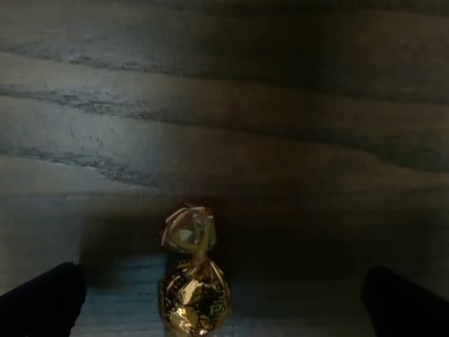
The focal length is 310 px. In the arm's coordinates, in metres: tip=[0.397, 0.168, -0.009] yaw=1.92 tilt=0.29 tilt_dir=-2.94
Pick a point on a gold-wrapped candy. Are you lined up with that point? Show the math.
Gold-wrapped candy: pixel (194, 292)
Going straight down, the gripper lands at: (227, 265)
Gap right in the image ≈ -0.011 m
Gap up in the image ≈ -0.003 m
Image right, in the arm's axes = (cos(yaw), sin(yaw)) = (cos(1.92), sin(1.92)) = (-0.342, 0.940)
Image up, in the arm's axes = (-sin(yaw), cos(yaw)) = (-0.940, -0.342)
Move = gap right · image right + gap up · image up = -0.011 · (-0.342, 0.940) + (-0.003) · (-0.940, -0.342) = (0.007, -0.009) m
New position = tip + move = (0.397, 0.168) + (0.007, -0.009) = (0.404, 0.159) m
Distance to move = √(0.007² + (-0.009)²) = 0.011 m
Lined up (within 0.02 m)? 0.011 < 0.02, so yes
